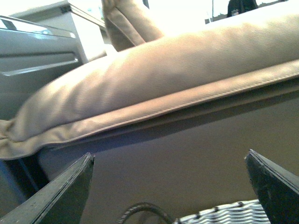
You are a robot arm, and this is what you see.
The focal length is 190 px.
i need the depth for the woven basket at column 224, row 212
I need it in cm.
Answer:
32.7 centimeters
what is distance between the spot at pixel column 155, row 117 and the woven basket at column 224, row 212
I need it in cm.
Answer:
22.1 centimeters
Give an estimate of the distance between the spot at pixel column 259, row 124 and the spot at pixel column 72, row 182. I need it in cm.
Answer:
29.0 centimeters
Find the distance between the spot at pixel column 155, row 117 and the camera. I need it in cm.
Answer:
26.2 centimeters
Identify whichever of the spot at pixel column 75, row 25 and the spot at pixel column 72, row 182 lies farther from the camera.
Answer:
the spot at pixel column 75, row 25
